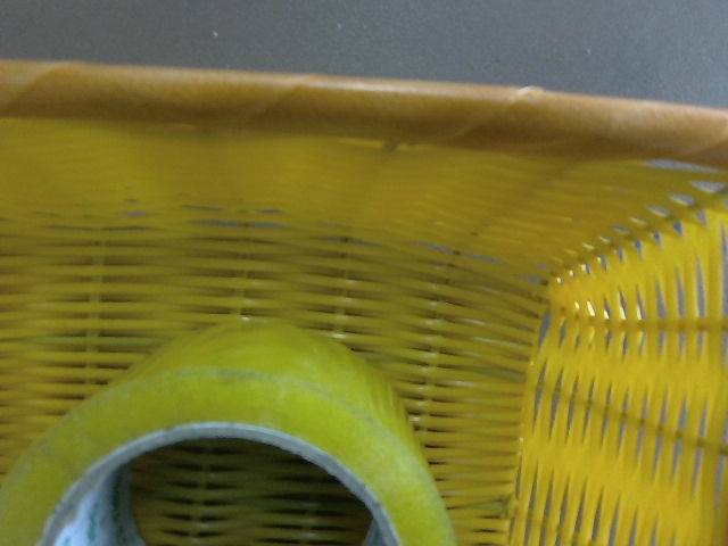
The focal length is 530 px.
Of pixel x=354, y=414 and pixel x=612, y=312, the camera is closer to pixel x=354, y=414.
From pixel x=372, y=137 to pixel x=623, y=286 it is 85 mm.
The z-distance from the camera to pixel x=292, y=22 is 163 mm.
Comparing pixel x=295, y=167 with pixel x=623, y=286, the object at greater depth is pixel x=623, y=286.
